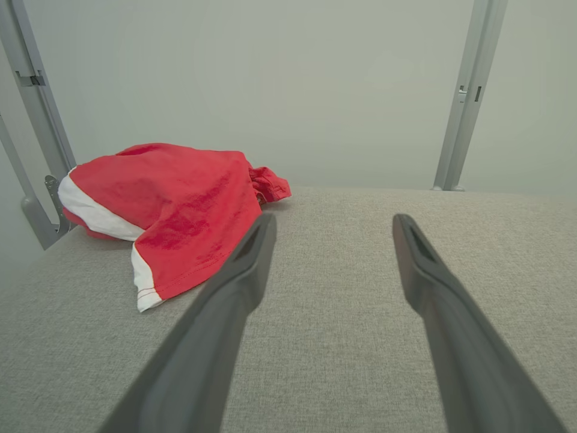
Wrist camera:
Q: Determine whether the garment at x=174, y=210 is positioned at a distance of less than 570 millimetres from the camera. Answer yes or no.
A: yes
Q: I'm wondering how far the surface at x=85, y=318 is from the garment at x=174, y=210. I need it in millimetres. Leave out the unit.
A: 116
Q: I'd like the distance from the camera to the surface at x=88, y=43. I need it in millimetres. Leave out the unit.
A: 678
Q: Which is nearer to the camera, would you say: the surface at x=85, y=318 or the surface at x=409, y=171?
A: surface at x=85, y=318
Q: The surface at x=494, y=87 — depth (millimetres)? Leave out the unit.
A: 624
